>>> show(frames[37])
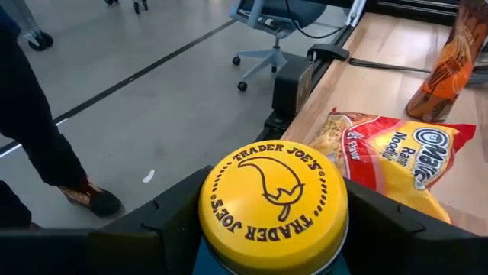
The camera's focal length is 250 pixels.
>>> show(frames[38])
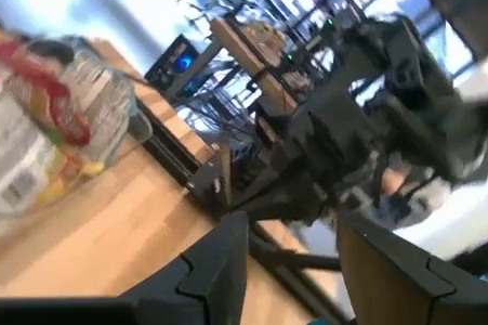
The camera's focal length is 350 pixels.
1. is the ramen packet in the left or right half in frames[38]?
Left.
